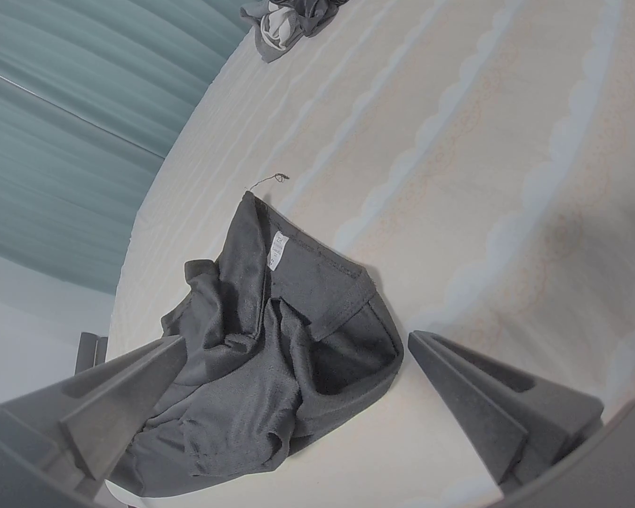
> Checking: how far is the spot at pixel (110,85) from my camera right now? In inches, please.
36.1 in
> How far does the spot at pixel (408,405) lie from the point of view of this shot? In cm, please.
10.7 cm
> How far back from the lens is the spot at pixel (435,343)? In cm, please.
8.6 cm
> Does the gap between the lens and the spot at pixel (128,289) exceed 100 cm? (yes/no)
no
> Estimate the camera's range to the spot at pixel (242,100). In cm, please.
42.8 cm
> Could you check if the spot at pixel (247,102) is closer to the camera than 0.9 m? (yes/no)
yes
